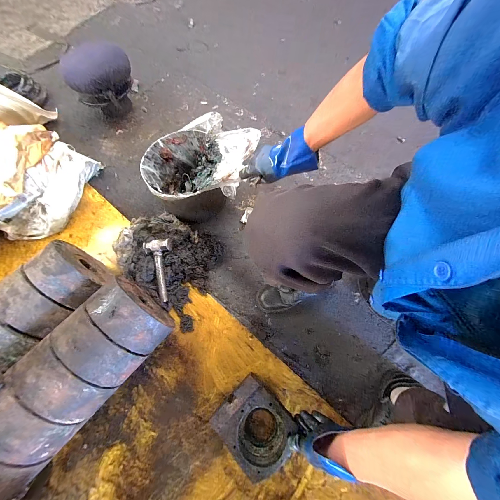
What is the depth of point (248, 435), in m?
0.508
